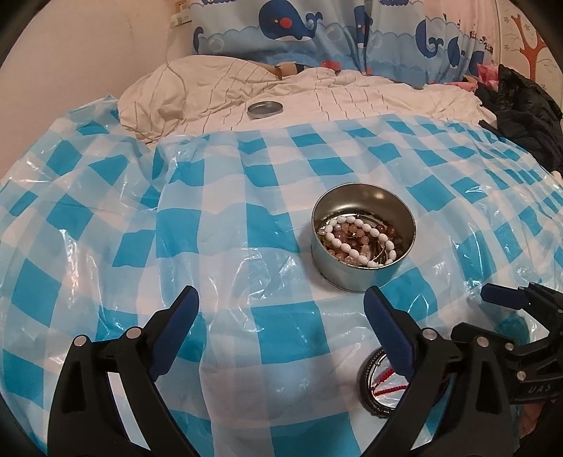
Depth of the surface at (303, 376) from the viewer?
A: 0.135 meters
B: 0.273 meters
A
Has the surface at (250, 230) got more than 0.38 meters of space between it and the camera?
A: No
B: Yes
A
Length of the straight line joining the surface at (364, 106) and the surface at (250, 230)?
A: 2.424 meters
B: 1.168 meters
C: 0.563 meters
C
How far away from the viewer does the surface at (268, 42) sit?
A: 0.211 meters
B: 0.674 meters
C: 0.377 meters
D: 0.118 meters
B
